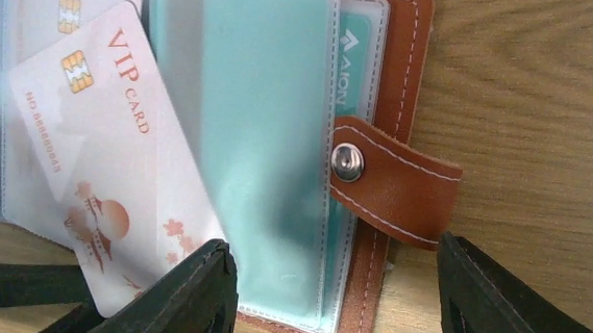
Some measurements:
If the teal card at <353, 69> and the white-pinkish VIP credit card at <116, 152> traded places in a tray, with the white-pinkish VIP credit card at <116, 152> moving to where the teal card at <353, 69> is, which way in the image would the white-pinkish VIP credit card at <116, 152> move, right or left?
Right.
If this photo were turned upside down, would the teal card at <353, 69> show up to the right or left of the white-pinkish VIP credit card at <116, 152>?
Left.
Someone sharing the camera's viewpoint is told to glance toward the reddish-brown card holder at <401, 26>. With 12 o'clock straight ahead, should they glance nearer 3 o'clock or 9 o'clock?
3 o'clock.
